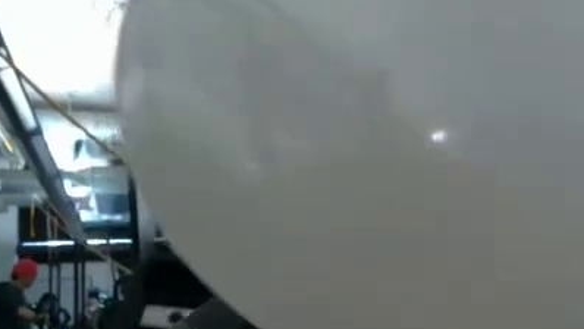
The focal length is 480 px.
the spot at (438,31) range from camera ... 0.056 m.
nearest to cam (the spot at (71,157)|the spot at (329,110)) ... The spot at (329,110).
est. distance the spot at (166,225) to the spot at (71,157) ... 4.521 m.
the spot at (72,172) z-depth ... 4.142 m.
